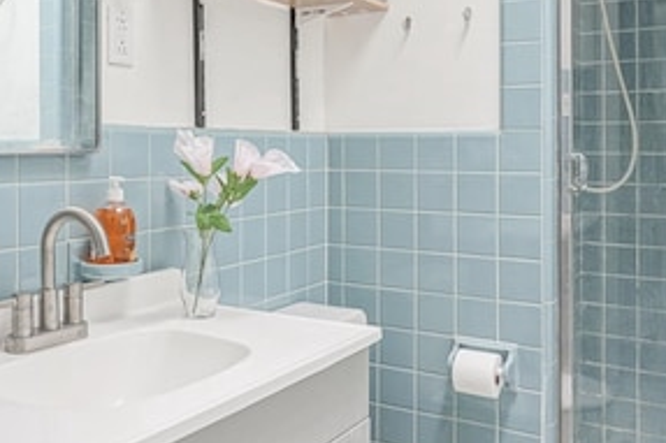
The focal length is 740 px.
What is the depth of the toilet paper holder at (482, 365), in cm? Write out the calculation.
Opposite edges: (448, 369), (514, 369)
Physical size: about 17.1 cm
Size in pixels = 514 - 448 = 66 px
Distance = focal length * physical size / size in pixels = 740 * 17.1 / 66 = 191.7 cm
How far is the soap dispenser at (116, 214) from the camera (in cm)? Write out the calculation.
Opposite edges: (111, 176), (120, 264)
Physical size: about 16.6 cm
Size in pixels = sqrt((120 - 111)^2 + (264 - 176)^2) = 88 px
Distance = focal length * physical size / size in pixels = 740 * 16.6 / 88 = 139.6 cm
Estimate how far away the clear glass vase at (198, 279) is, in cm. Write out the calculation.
Opposite edges: (196, 228), (195, 318)
Physical size: about 17.7 cm
Size in pixels = sqrt((196 - 195)^2 + (318 - 228)^2) = 90 px
Distance = focal length * physical size / size in pixels = 740 * 17.7 / 90 = 145.5 cm
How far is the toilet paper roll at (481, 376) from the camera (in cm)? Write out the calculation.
Opposite edges: (450, 373), (505, 373)
Physical size: about 13.9 cm
Size in pixels = 505 - 450 = 55 px
Distance = focal length * physical size / size in pixels = 740 * 13.9 / 55 = 187.0 cm
